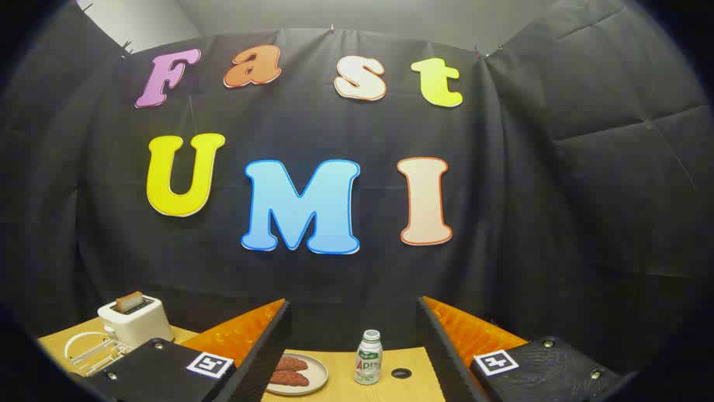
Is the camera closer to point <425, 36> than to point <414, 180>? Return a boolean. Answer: False
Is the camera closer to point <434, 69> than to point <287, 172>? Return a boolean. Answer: False
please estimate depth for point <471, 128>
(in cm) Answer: Somewhere near 79.1 centimetres.
